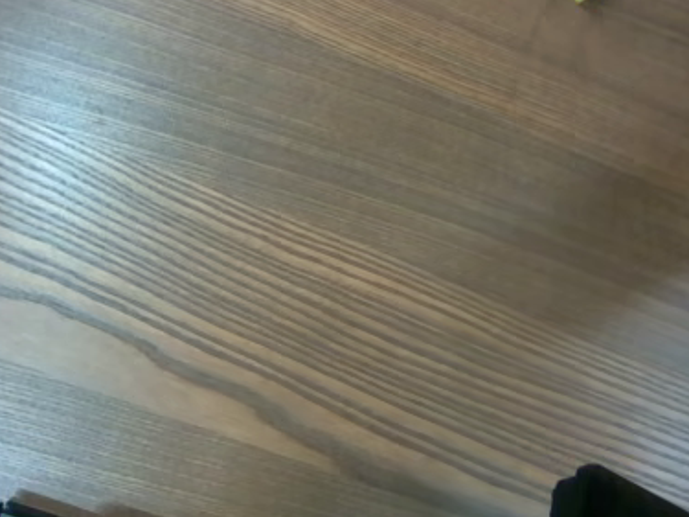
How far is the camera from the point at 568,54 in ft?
1.479

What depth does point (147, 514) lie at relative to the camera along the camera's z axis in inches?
14.75

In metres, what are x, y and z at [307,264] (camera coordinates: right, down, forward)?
(-0.026, 0.004, 0.405)

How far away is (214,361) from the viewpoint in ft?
1.278

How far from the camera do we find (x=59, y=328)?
0.373 metres

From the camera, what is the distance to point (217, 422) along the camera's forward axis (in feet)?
1.271

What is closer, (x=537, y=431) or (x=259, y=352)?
(x=259, y=352)

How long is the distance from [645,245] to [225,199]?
0.302 metres

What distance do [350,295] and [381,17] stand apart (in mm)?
194

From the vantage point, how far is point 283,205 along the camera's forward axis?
40.5cm

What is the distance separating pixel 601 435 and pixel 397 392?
15.2 cm

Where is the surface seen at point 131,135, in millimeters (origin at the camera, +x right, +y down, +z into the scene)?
(-143, -82, 389)

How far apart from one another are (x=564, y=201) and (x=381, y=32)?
0.577 ft

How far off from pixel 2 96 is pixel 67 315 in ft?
0.494

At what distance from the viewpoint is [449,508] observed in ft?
1.354

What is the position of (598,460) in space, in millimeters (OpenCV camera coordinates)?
(178, 144, 435)

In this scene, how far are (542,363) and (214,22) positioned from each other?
32.7 centimetres

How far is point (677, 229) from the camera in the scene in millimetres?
457

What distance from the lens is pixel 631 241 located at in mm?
450

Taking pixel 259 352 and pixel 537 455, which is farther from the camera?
pixel 537 455

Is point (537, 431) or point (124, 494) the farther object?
point (537, 431)
